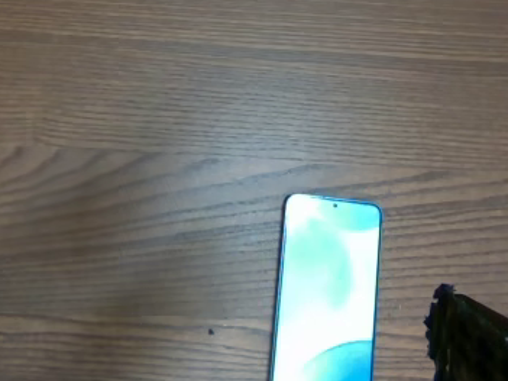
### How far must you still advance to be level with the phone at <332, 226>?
8.7 inches.

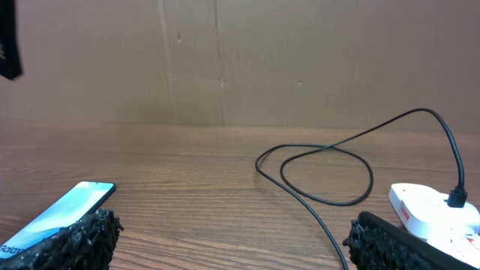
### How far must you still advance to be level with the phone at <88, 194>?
9.8 inches.

